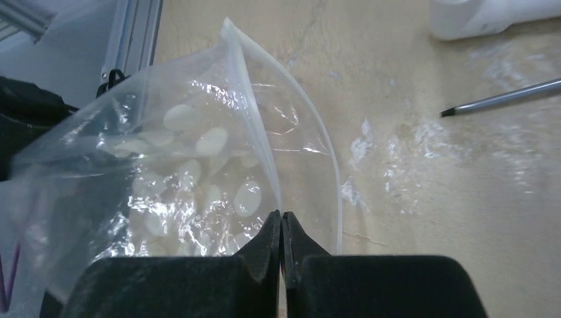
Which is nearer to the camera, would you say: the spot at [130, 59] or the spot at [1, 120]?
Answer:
the spot at [1, 120]
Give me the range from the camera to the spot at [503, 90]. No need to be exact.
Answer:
20 centimeters
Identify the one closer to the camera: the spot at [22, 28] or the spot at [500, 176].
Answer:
the spot at [500, 176]
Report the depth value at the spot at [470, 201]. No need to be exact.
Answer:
19 centimeters
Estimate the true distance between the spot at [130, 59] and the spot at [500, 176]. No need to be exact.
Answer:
44 centimeters
